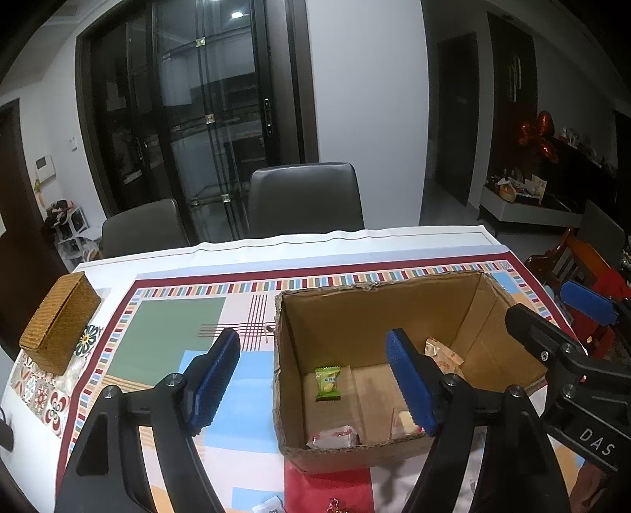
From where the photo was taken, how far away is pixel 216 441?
23.1 cm

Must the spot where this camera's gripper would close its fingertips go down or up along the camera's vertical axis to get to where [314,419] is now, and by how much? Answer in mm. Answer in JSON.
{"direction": "down", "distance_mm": 145}

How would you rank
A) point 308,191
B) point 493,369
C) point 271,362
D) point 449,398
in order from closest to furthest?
point 449,398, point 493,369, point 271,362, point 308,191

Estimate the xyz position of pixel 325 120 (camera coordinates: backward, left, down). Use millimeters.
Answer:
(-1038, -61, -731)

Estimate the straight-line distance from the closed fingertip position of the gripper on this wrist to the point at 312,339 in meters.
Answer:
0.14

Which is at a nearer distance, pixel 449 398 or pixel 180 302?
pixel 449 398

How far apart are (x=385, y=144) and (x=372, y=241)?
83.1 centimetres

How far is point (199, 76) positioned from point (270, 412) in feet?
5.02

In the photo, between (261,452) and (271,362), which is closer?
(261,452)

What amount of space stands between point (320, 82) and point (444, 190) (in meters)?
2.56

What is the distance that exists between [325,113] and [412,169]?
562 mm

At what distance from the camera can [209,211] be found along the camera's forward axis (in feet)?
4.87

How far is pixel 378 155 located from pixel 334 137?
251 millimetres

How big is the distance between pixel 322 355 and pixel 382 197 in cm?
119.9

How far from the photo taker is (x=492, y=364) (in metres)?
0.21

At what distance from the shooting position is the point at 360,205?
0.80 metres

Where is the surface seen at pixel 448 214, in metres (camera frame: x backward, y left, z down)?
(-2.230, -1.436, -0.568)

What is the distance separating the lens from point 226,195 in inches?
55.30

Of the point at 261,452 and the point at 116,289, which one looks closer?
the point at 261,452

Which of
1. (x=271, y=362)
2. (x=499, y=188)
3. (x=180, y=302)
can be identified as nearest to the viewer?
(x=271, y=362)

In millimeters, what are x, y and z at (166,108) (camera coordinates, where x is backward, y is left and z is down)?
(-1018, 873, -952)

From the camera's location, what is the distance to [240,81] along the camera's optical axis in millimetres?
977

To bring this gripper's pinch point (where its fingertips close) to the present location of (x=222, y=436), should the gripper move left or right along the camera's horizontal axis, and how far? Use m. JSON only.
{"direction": "left", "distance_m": 0.114}

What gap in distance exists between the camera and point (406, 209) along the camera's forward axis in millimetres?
1340

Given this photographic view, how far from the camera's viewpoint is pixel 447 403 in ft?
0.21

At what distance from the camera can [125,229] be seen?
64.4cm

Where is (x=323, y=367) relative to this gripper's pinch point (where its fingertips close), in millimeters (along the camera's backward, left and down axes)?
(-165, -14, 94)
